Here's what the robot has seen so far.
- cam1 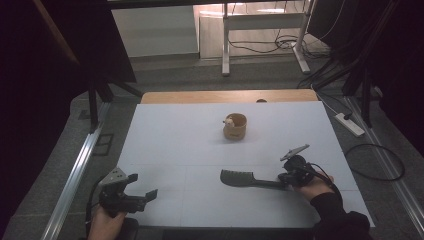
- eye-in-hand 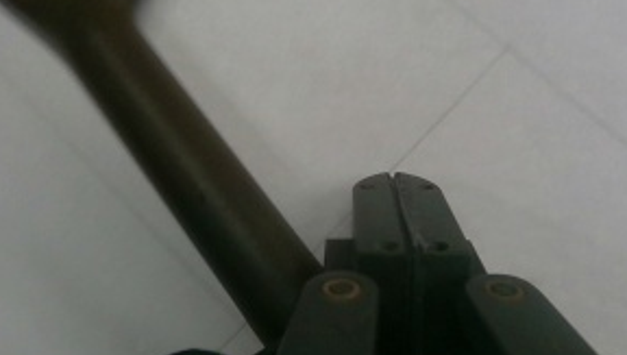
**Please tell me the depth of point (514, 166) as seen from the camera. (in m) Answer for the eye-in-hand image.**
0.109 m

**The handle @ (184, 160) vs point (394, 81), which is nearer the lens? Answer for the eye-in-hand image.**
The handle @ (184, 160)

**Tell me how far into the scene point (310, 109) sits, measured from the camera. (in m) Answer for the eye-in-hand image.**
0.119 m

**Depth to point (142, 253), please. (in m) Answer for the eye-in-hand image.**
0.119 m

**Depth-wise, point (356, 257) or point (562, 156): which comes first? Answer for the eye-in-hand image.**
Point (356, 257)

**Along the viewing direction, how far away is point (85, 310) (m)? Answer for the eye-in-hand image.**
0.118 m

